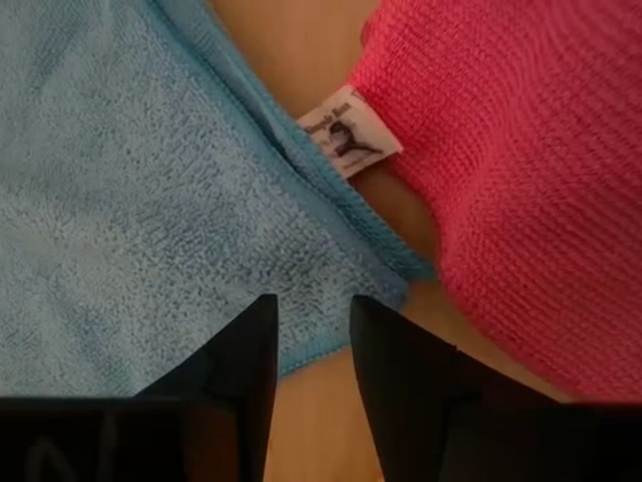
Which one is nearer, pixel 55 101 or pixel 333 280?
pixel 333 280

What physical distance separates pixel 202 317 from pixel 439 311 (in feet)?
0.251

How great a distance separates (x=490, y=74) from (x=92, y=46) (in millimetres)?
131

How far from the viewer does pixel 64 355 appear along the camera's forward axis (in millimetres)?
172

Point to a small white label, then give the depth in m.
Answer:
(349,131), 0.120 m

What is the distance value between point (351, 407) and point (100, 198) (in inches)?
4.52

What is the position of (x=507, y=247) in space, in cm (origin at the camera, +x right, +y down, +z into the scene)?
(4.1, 0.1, 10.0)

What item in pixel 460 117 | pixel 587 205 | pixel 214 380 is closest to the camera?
pixel 214 380

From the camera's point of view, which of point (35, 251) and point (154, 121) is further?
point (35, 251)

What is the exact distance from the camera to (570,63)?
0.272 ft

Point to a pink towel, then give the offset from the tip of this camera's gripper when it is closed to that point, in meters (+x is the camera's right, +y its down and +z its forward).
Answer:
(559, 174), offset (0.046, -0.033, -0.022)

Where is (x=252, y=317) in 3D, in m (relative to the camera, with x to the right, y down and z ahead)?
(-0.014, 0.016, 0.088)

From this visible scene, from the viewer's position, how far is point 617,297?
0.310ft

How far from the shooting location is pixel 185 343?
5.88 inches

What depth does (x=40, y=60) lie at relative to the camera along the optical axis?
15.6 centimetres

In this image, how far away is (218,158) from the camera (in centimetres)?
13.4

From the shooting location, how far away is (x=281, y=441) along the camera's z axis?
6.02 inches

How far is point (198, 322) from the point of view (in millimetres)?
146

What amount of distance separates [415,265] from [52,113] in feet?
0.473
